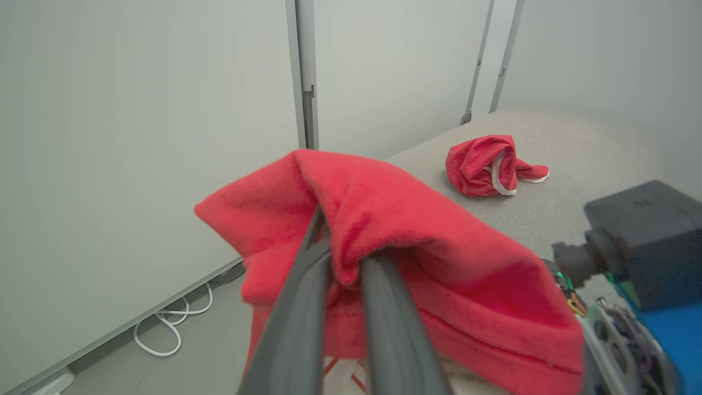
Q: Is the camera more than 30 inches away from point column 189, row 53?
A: No
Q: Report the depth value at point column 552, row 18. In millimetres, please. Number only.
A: 1052
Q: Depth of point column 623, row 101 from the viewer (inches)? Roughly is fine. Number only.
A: 38
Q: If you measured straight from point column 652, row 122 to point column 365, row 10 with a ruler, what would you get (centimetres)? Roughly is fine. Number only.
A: 110
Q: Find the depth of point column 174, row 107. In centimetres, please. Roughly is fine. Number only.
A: 51
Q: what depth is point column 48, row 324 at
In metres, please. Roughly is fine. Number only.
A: 0.50
